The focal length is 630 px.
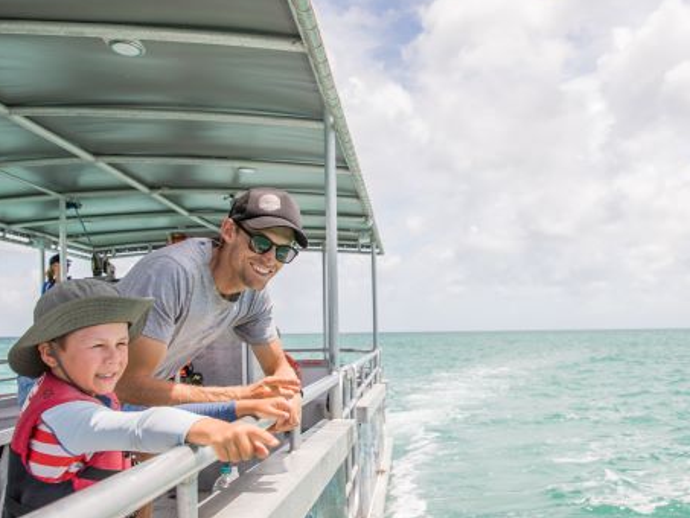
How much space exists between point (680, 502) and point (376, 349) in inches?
217

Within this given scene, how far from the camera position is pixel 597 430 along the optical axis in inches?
634

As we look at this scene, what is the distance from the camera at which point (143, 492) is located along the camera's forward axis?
4.97ft

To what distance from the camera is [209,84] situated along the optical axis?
483 centimetres

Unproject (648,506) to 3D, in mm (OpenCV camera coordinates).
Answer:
(4769, 3902, 9156)

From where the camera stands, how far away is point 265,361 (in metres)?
3.52

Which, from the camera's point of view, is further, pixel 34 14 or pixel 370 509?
pixel 370 509

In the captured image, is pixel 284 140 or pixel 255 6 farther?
pixel 284 140

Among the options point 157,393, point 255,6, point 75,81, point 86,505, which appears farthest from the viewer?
point 75,81

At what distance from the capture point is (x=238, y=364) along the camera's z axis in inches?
395

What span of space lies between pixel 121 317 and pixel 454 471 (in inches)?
436

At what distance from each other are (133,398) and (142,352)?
193mm

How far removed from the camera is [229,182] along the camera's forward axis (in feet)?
25.5

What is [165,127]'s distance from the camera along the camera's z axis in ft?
19.0

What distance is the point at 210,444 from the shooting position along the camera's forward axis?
1891mm

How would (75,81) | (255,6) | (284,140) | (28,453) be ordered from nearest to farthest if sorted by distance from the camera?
(28,453), (255,6), (75,81), (284,140)

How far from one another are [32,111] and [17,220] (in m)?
4.89

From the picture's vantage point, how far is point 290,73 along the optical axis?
449 centimetres

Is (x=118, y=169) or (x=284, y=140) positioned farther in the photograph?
(x=118, y=169)

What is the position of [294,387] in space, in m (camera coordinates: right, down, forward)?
(-0.21, 0.56, 2.75)

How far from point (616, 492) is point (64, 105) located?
9.63m

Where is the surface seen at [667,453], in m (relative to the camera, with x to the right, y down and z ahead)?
(7.25, 4.36, 13.10)

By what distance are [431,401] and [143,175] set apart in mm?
18711
